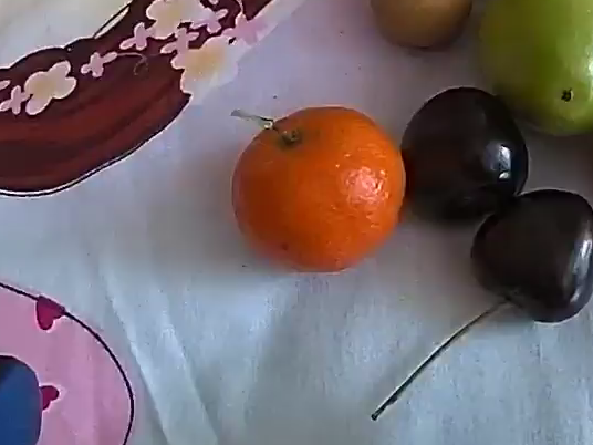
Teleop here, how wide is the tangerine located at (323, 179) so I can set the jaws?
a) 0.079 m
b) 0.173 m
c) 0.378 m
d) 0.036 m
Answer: d
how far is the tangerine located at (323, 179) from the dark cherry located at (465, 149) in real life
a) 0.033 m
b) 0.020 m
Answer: a
